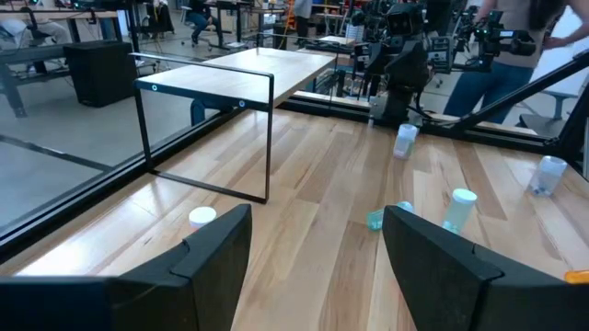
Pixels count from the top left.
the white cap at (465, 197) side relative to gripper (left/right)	Right
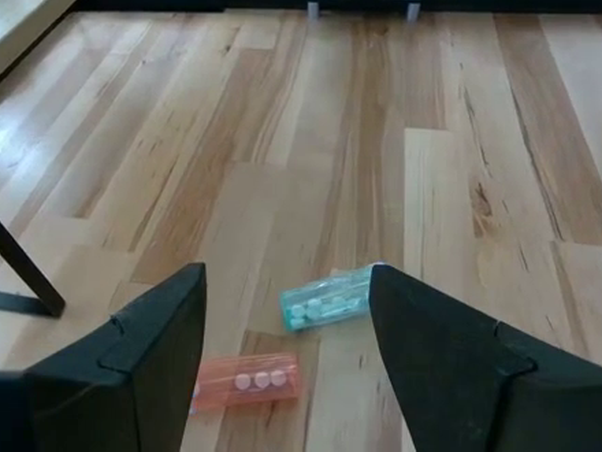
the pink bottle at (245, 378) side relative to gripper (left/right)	Left
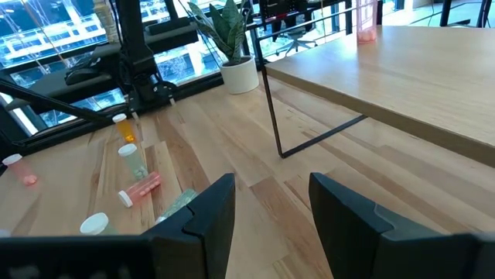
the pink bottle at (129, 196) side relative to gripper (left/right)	Left
